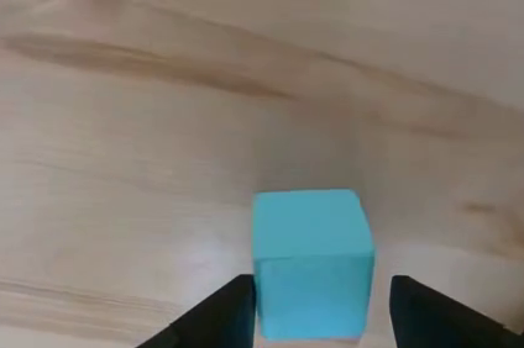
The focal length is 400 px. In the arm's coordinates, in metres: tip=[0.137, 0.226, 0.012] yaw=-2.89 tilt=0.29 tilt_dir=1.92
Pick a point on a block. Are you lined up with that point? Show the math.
Block: pixel (312, 262)
Spot straight below the gripper: (327, 286)
Error right in the image ≈ -0.006 m
Error up in the image ≈ 0.018 m
Image right, in the arm's axes = (cos(yaw), sin(yaw)) = (cos(-2.89), sin(-2.89)) = (-0.969, -0.249)
Image up, in the arm's axes = (-sin(yaw), cos(yaw)) = (0.249, -0.969)
Move = error right × image right + error up × image up = -0.006 × (-0.969, -0.249) + 0.018 × (0.249, -0.969) = (0.010, -0.016) m
New position = tip + move = (0.137, 0.226) + (0.010, -0.016) = (0.147, 0.210) m
Length of the move = √(0.010² + (-0.016)²) = 0.019 m
Lined up (within 0.02 m)? 0.019 < 0.02, so yes
